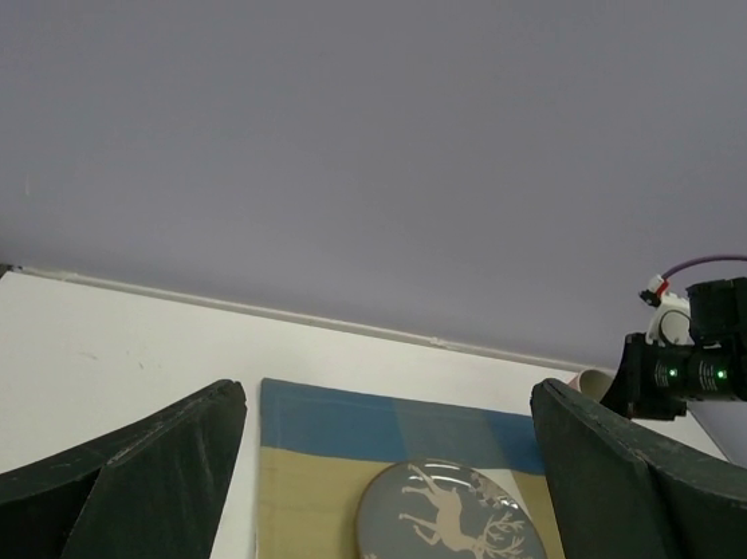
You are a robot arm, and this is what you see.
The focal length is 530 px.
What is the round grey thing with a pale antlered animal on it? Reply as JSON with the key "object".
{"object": "plate"}
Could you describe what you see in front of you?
I see a white table against a plain grey wall, with a blue and yellowish cloth on it and a round grey plate decorated with a pale deer. Two dark gripper fingers reach in from the lower left and right. At the right there is a black device with small green lights and a purple cable, next to the rim of a light-coloured cup-like object.
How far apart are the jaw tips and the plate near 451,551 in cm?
45.0 centimeters.
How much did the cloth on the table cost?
I can't tell the cloth's price from what I see.
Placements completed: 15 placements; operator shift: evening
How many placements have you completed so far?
I have completed 15 placements so far.
